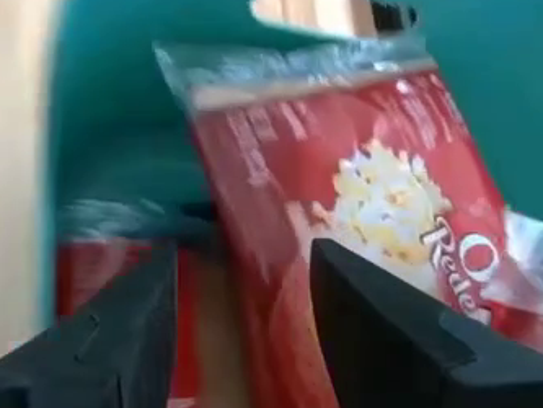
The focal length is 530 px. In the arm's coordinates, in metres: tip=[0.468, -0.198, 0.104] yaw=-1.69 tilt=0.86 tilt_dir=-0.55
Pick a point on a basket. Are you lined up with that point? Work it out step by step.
Basket: pixel (123, 51)
Spot straight below the gripper: (105, 315)
Offset right in the picture ≈ -0.021 m (measured parallel to the ground, though from here the point appears right of the landing spot)
Offset up in the picture ≈ 0.064 m
Picture right, in the arm's axes = (cos(yaw), sin(yaw)) = (cos(-1.69), sin(-1.69)) = (-0.119, -0.993)
Picture up, in the arm's axes = (-sin(yaw), cos(yaw)) = (0.993, -0.119)
Move = offset right · picture right + offset up · picture up = -0.021 · (-0.119, -0.993) + 0.064 · (0.993, -0.119) = (0.066, 0.013) m
New position = tip + move = (0.468, -0.198) + (0.066, 0.013) = (0.534, -0.185) m
Distance to move = √(0.066² + 0.013²) = 0.067 m
Lined up (within 0.02 m)? 0.067 ≥ 0.02, so no
